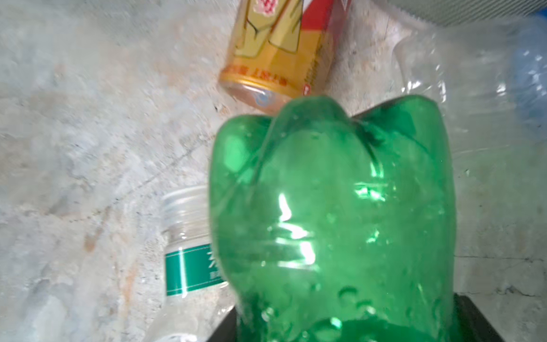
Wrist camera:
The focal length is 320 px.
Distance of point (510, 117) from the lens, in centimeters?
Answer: Approx. 12.3 centimeters
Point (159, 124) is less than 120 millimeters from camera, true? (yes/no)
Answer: No
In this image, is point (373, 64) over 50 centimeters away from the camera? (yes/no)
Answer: No
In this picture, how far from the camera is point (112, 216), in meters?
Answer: Approx. 0.260 meters
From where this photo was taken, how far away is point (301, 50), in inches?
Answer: Approx. 6.7 inches
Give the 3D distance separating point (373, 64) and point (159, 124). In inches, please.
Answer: Approx. 6.3 inches
